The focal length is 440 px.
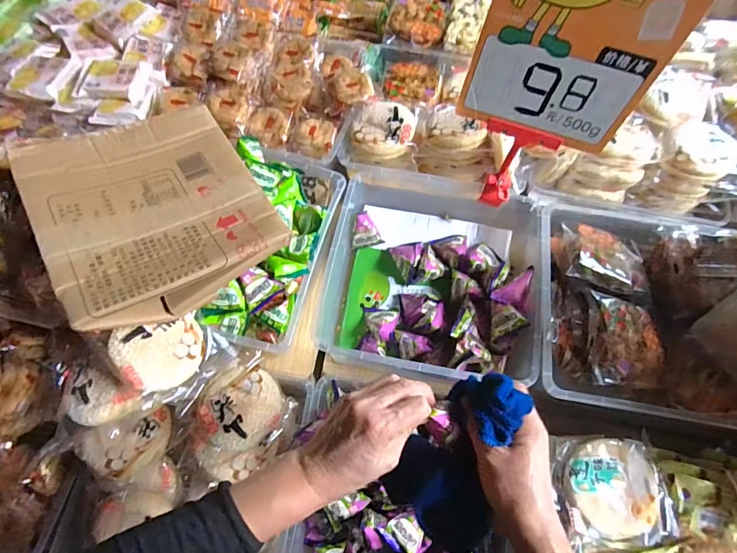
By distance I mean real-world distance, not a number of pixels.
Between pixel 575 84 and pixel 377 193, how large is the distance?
13.00 inches

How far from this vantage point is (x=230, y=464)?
56.5cm

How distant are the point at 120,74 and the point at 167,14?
0.611ft

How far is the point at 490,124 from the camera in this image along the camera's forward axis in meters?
0.595

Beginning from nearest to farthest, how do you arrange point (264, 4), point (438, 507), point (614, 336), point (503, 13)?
1. point (503, 13)
2. point (614, 336)
3. point (438, 507)
4. point (264, 4)

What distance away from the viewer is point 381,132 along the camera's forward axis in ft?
2.345

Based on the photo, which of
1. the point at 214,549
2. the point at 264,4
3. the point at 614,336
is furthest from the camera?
the point at 264,4

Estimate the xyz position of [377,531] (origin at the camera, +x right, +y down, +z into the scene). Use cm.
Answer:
(1.1, 32.7, 55.8)

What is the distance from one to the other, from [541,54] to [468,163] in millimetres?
223

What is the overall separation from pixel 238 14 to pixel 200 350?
604mm

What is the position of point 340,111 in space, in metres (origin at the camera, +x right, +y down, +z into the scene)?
(-0.047, -0.275, 0.746)

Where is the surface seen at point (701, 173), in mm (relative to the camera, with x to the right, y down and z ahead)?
(487, -150, 656)

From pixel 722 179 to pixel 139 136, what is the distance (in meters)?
0.854

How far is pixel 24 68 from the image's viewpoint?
69.0 centimetres

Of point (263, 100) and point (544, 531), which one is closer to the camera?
point (544, 531)

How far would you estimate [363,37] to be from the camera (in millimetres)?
909

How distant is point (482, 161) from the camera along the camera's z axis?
733 millimetres

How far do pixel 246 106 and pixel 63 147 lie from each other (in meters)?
0.269

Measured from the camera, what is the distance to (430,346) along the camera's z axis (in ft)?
2.136

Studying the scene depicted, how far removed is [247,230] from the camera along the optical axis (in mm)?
542

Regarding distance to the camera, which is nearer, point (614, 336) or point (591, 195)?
point (614, 336)

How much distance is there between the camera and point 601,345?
1.803ft

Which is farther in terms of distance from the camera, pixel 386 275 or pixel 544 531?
pixel 386 275
